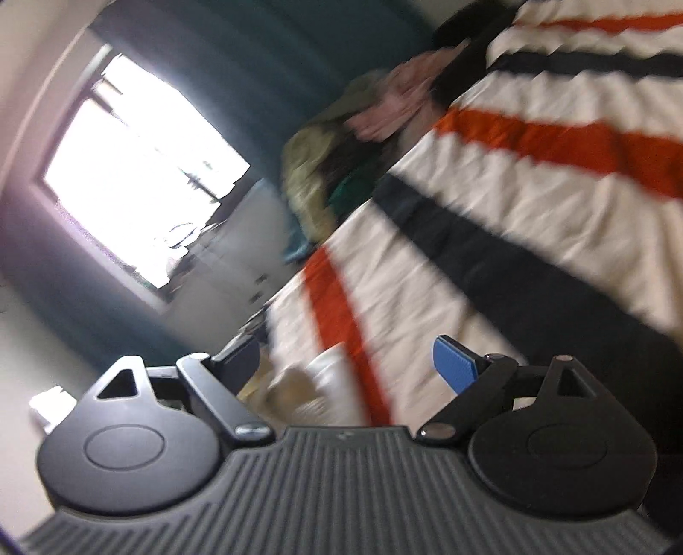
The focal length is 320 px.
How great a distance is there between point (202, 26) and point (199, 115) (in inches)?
21.80

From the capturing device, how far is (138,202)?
170.6 cm

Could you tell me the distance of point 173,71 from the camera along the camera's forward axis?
129.7cm

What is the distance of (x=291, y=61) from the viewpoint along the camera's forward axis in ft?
4.673

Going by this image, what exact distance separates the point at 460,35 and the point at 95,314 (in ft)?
9.172

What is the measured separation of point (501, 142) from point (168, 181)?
6.255 feet

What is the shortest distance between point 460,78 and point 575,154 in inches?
33.68

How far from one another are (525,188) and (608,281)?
0.177 meters

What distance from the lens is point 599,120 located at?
0.845 feet

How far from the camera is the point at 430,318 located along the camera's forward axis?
1.055ft

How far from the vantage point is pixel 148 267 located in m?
1.835

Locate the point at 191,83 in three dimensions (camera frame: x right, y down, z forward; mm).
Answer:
(-843, -979, 1343)

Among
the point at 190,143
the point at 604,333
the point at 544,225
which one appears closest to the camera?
the point at 604,333

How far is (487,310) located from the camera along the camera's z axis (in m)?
0.269

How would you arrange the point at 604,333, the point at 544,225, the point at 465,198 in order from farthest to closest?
the point at 465,198, the point at 544,225, the point at 604,333

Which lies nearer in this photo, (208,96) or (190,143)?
(208,96)

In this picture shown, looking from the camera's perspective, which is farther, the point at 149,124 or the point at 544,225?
the point at 149,124

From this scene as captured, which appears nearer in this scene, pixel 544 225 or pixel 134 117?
pixel 544 225

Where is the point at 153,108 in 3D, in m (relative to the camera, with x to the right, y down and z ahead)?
(-1.208, -0.978, 1.513)

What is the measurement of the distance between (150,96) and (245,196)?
0.939 meters

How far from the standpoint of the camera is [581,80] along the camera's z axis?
0.315m

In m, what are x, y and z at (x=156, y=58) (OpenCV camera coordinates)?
(-1.079, -1.164, 1.246)

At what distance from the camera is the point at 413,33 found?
1478 millimetres
